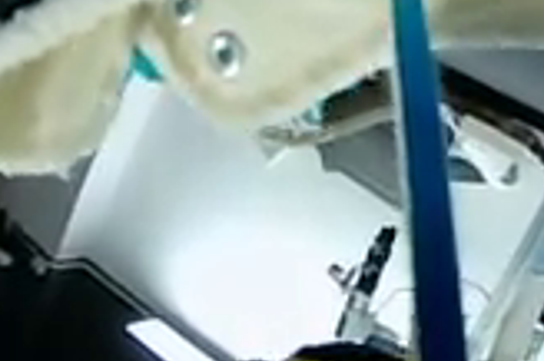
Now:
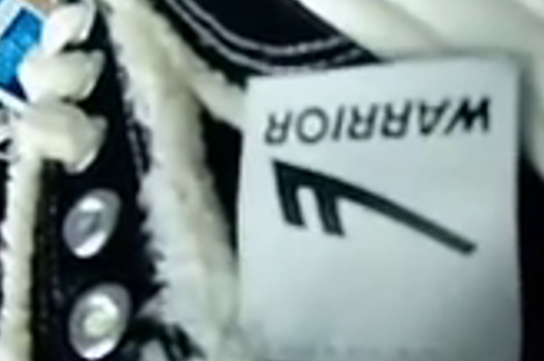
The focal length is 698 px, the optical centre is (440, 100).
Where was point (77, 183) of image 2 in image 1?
out of view
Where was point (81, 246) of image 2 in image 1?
out of view
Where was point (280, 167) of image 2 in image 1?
out of view
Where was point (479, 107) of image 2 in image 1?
out of view
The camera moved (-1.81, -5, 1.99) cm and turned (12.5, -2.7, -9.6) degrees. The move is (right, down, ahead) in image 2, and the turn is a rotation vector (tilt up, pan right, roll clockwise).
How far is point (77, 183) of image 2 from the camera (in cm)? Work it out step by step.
Match in image 1: out of view, so can't triangulate
Depth by eye ≈ 10.6 cm
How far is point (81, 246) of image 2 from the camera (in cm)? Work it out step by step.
Match in image 1: out of view, so can't triangulate
Depth by eye ≈ 10.0 cm
